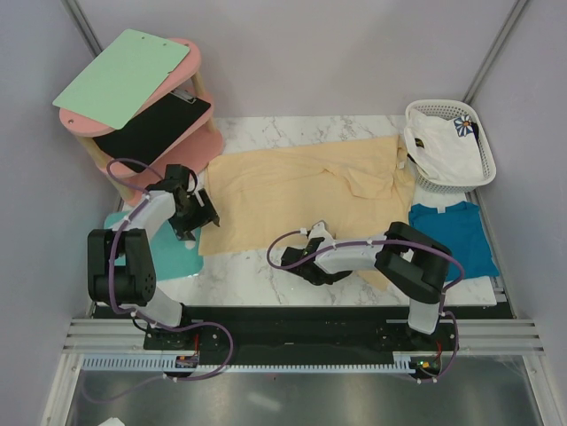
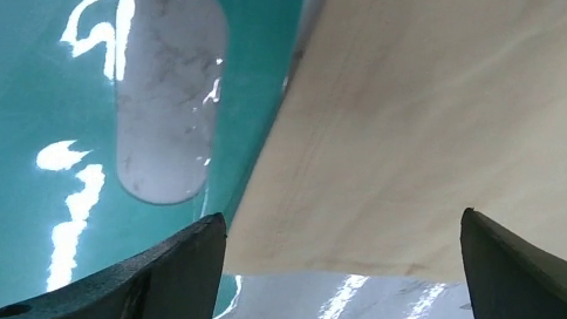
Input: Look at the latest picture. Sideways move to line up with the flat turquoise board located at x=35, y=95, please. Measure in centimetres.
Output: left by 9.1
